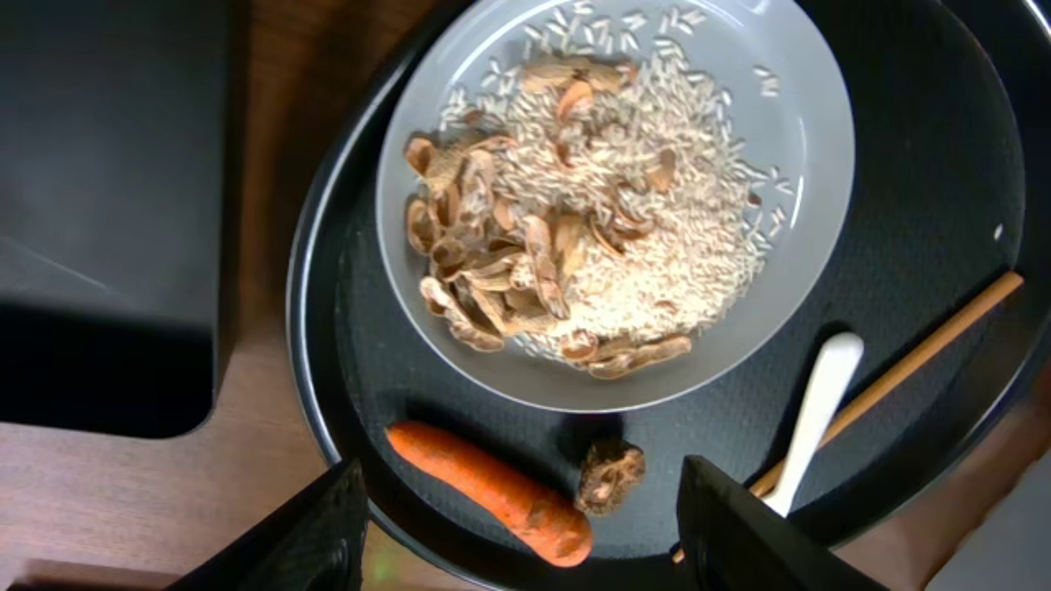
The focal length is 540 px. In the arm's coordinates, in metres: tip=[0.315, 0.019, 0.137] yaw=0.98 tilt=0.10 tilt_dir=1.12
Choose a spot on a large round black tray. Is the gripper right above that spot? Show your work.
Large round black tray: pixel (946, 73)
Spot straight below the gripper: (492, 242)
Gap right in the image ≈ 0.186 m
Gap up in the image ≈ 0.064 m
Image right, in the arm's axes = (cos(yaw), sin(yaw)) = (cos(0.98), sin(0.98)) = (0.557, 0.830)
Image up, in the arm's axes = (-sin(yaw), cos(yaw)) = (-0.830, 0.557)
Move = gap right · image right + gap up · image up = 0.186 · (0.557, 0.830) + 0.064 · (-0.830, 0.557) = (0.050, 0.190) m
Target = tip + move = (0.315, 0.019) + (0.050, 0.190) = (0.365, 0.209) m
Distance to move = √(0.050² + 0.190²) = 0.196 m
Lined up (within 0.02 m)? 0.196 ≥ 0.02, so no
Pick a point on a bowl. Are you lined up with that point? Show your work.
Bowl: pixel (752, 41)
Spot straight below the gripper: (492, 242)
Gap right in the image ≈ 0.096 m
Gap up in the image ≈ 0.074 m
Image right, in the arm's axes = (cos(yaw), sin(yaw)) = (cos(0.98), sin(0.98)) = (0.557, 0.830)
Image up, in the arm's axes = (-sin(yaw), cos(yaw)) = (-0.830, 0.557)
Move = gap right · image right + gap up · image up = 0.096 · (0.557, 0.830) + 0.074 · (-0.830, 0.557) = (-0.008, 0.121) m
Target = tip + move = (0.315, 0.019) + (-0.008, 0.121) = (0.307, 0.140) m
Distance to move = √((-0.008)² + 0.121²) = 0.121 m
Lined up (within 0.02 m)? 0.121 ≥ 0.02, so no
